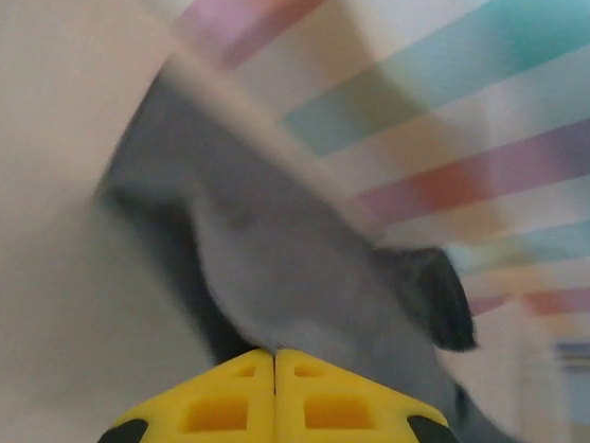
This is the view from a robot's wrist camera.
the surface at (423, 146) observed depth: 542 millimeters
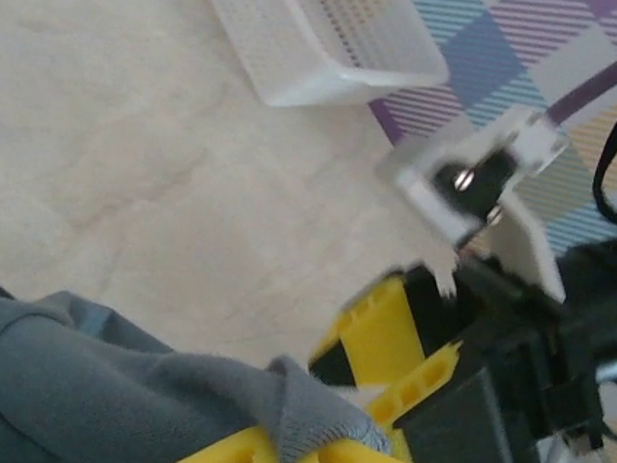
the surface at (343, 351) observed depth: 278 millimeters
